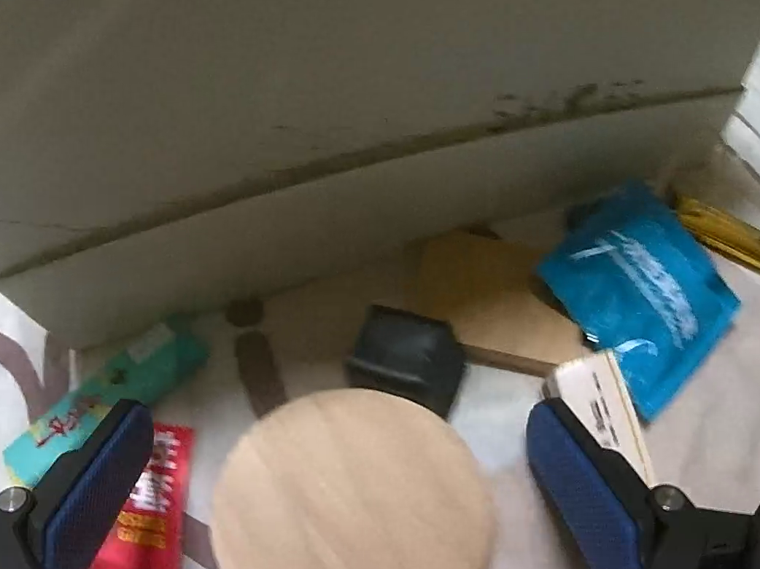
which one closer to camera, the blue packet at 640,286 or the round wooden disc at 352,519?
The round wooden disc, I think.
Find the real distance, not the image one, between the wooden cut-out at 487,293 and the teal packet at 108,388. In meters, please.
I get 0.120 m.
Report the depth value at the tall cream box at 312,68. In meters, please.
I'd estimate 0.085 m.
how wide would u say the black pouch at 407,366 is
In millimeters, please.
Somewhere near 22 mm.
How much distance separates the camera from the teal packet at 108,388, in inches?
The depth is 4.8 in.
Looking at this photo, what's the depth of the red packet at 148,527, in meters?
That's 0.103 m.
